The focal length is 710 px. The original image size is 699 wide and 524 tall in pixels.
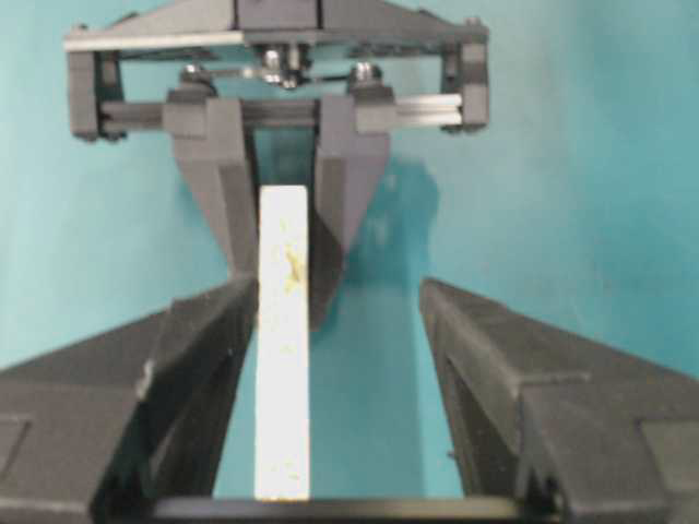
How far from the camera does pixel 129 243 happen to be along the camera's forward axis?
11.65 inches

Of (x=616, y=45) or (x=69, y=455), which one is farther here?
(x=616, y=45)

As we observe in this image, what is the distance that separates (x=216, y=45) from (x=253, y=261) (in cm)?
7.5

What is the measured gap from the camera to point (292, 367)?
20.9cm

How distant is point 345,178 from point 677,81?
0.188 metres

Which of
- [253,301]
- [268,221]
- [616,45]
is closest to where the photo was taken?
[253,301]

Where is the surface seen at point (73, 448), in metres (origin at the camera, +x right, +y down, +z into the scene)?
(-0.030, 0.020, 0.080)

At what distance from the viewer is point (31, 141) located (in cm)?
31.3

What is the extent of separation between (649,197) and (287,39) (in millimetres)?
175

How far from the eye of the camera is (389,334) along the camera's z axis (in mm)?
284

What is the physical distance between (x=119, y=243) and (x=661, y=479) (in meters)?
0.256

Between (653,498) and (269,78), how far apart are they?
211 millimetres

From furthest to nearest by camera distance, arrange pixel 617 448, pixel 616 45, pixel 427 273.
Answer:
pixel 616 45
pixel 427 273
pixel 617 448

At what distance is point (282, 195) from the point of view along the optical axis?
23.5 cm

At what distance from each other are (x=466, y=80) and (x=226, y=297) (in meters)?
0.156

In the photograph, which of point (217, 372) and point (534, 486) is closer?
point (534, 486)

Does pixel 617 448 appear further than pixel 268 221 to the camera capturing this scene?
No

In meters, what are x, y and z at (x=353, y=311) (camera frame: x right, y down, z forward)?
(0.004, 0.016, 0.287)

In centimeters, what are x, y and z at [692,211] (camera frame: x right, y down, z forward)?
(15.1, -2.6, 30.8)

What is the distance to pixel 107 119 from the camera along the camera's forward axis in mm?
253

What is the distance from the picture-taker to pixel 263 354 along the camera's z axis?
0.692ft

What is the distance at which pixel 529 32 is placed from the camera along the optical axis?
0.343 metres

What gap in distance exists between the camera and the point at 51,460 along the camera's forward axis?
3.11 inches
